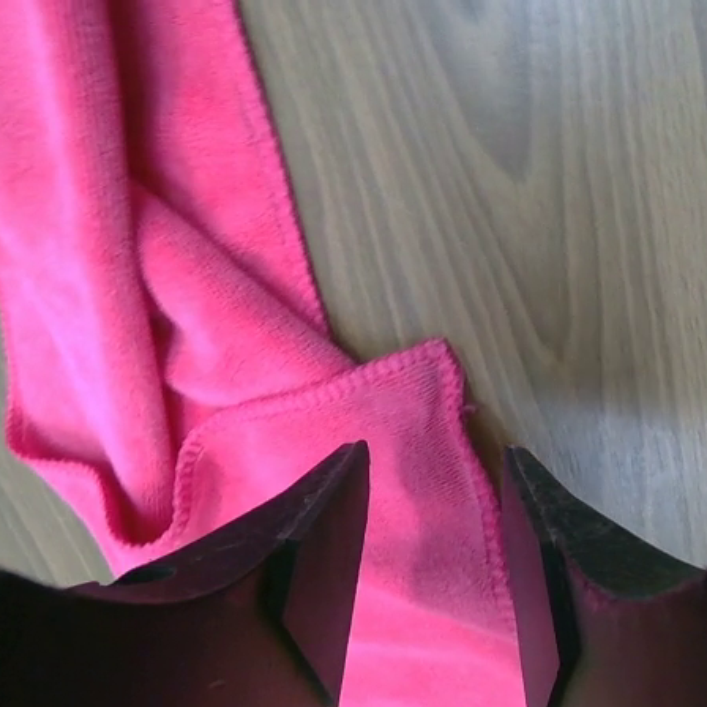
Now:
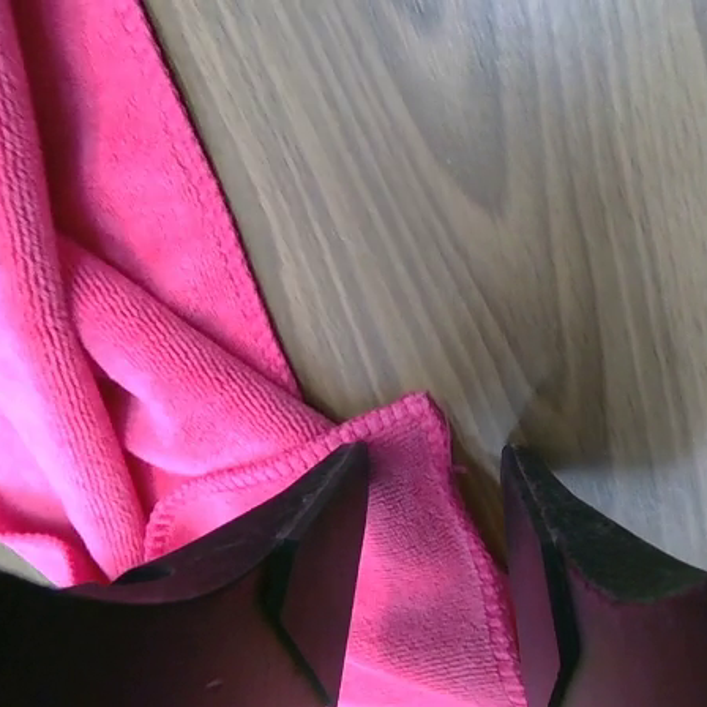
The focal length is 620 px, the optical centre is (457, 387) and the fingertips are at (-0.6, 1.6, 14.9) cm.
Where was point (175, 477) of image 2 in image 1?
[210, 407]
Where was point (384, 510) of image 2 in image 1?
[399, 445]
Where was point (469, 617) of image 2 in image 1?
[469, 542]
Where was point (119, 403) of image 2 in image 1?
[164, 338]
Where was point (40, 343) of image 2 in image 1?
[106, 268]
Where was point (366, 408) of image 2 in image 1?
[388, 349]
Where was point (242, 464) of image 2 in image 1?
[274, 394]
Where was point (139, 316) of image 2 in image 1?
[194, 254]
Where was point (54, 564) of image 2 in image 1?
[81, 492]
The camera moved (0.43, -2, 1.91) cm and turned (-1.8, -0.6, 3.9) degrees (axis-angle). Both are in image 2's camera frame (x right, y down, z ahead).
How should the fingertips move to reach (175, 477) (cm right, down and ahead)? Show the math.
In image 1: (210, 407)
Lens distortion: small
Corrected for the turn = (210, 407) rotated by (1.8, 0.6, -3.9) degrees = (219, 404)
Disparity in y = 404 − 477 = -73 px
Pixels from centre = 404 − 387 = 17 px
Depth = (focal length × move down − pixels from centre × move ahead) / disparity = (620 × (-2) − 17 × 1.91) / (-73) = (-1240 − 32.47) / (-73) = -1272.47 / (-73) = 17.4 cm
Right of the camera = (x − centre x) × depth / focal length = (175 − 457) × 17.4 / 620 = -7.9 cm
Down from the camera = (y − centre y) × depth / focal length = (477 − 387) × 17.4 / 620 = 2.5 cm
Offset = (right, down, depth) − fingertips = (-7.9, 2.5, 17.4) − (-0.6, 1.6, 14.9) = (-7.3, 0.9, 2.5) cm
Between the fingers? no
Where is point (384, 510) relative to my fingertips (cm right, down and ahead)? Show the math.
In image 1: (399, 445)
Lens distortion: small
Corrected for the turn = (399, 445) rotated by (1.8, 0.6, -3.9) degrees = (409, 429)
Disparity in y = 429 − 510 = -81 px
Pixels from centre = 429 − 387 = 42 px
Depth = (focal length × move down − pixels from centre × move ahead) / disparity = (620 × (-2) − 42 × 1.91) / (-81) = (-1240 − 80.22) / (-81) = -1320.22 / (-81) = 16.3 cm
Right of the camera = (x − centre x) × depth / focal length = (384 − 457) × 16.3 / 620 = -1.9 cm
Down from the camera = (y − centre y) × depth / focal length = (510 − 387) × 16.3 / 620 = 3.2 cm
Offset = (right, down, depth) − fingertips = (-1.9, 3.2, 16.3) − (-0.6, 1.6, 14.9) = (-1.3, 1.6, 1.4) cm
Between the fingers? no
